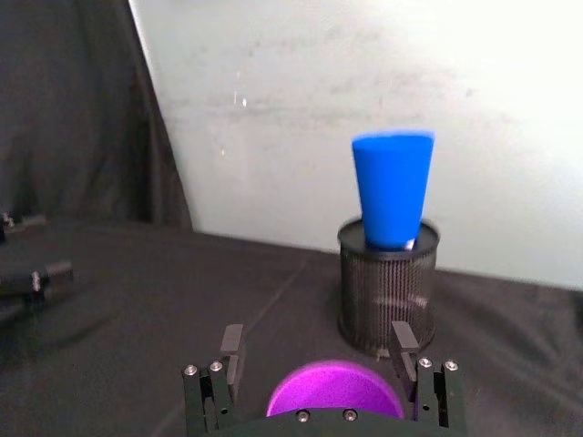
Of point (217, 124) and point (567, 129), which one is farther from the camera? Point (217, 124).
Point (138, 404) vs point (149, 202), which is nearer the lens? Point (138, 404).
Depth to point (275, 300), please. Report lengths in inches. Approx. 15.6 inches.
Give me the range from the camera to point (134, 82). Report lengths in inches. Approx. 33.3 inches.
What distance is point (365, 67) from the camera at? Report lengths in inches. Approx. 25.3 inches.
